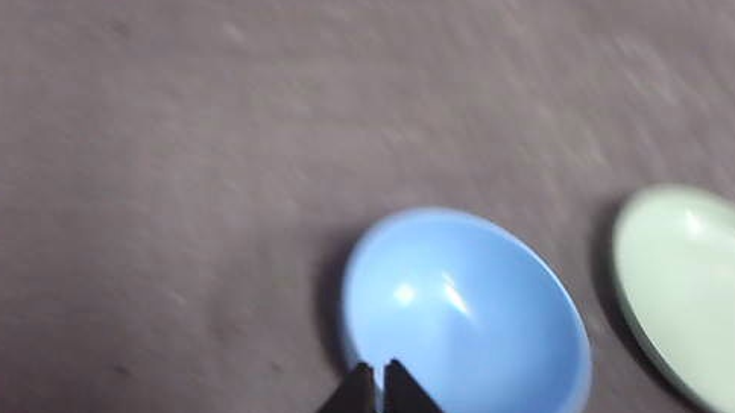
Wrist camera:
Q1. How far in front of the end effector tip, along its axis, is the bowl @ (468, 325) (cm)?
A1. 25.2 centimetres forward.

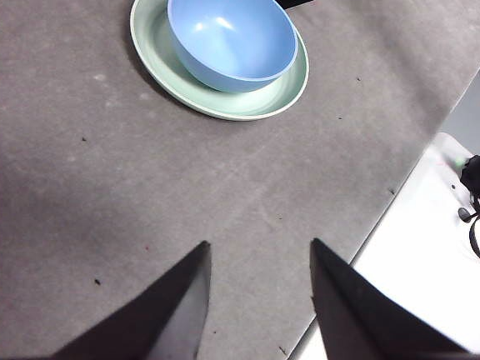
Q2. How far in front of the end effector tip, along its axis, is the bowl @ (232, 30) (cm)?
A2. 37.0 centimetres forward.

